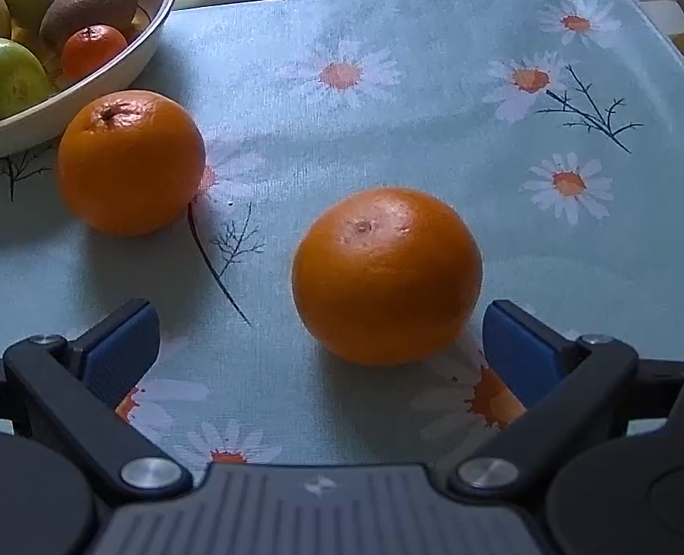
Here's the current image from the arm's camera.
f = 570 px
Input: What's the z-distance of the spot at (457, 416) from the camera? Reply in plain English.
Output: Estimated at 17.8 cm.
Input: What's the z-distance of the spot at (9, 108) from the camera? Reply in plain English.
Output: Estimated at 22.5 cm.
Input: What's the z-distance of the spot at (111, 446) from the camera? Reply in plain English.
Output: Estimated at 6.5 cm.
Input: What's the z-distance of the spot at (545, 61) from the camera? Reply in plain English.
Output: Estimated at 28.2 cm.
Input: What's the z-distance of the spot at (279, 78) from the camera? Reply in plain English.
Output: Estimated at 28.1 cm.
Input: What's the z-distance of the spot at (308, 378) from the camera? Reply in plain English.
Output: Estimated at 18.8 cm.
